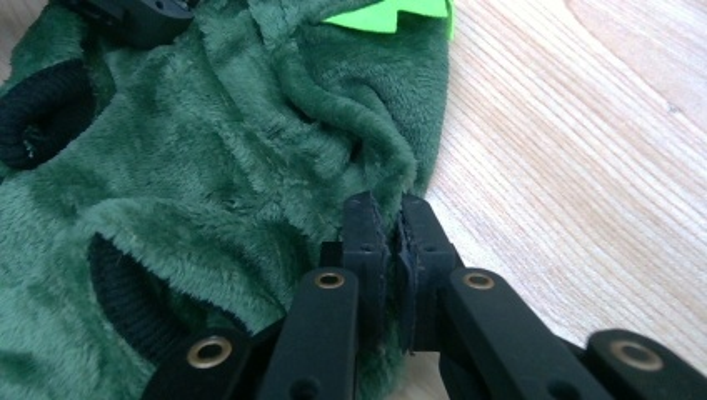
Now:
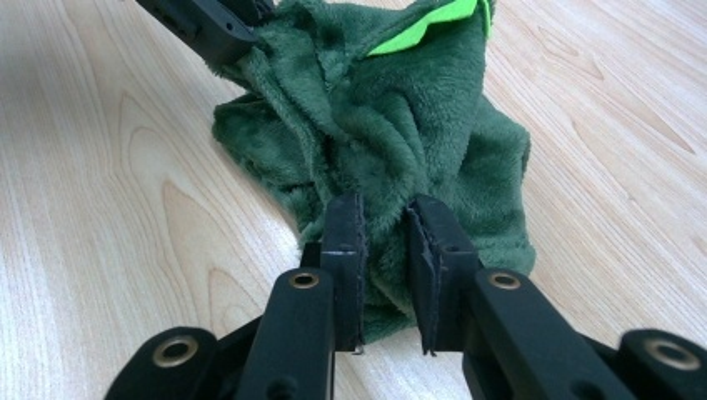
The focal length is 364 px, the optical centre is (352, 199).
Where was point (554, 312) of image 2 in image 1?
on the gripper
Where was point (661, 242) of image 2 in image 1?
out of view
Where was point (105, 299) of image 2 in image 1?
out of view
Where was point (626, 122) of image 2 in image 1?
out of view
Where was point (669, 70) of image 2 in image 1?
out of view
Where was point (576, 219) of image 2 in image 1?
[577, 164]
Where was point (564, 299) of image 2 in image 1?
[563, 310]
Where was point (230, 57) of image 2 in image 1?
moved
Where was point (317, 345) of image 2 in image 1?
on the gripper
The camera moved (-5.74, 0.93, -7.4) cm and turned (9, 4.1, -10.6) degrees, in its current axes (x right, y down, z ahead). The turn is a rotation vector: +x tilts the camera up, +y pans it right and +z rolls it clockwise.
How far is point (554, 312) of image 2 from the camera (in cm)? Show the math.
Same point in image 1: it moves with the camera, so can't triangulate
Estimated depth ≈ 6.0 cm
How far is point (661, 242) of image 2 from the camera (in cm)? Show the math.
Same point in image 1: out of view, so can't triangulate
Estimated depth ≈ 19.2 cm
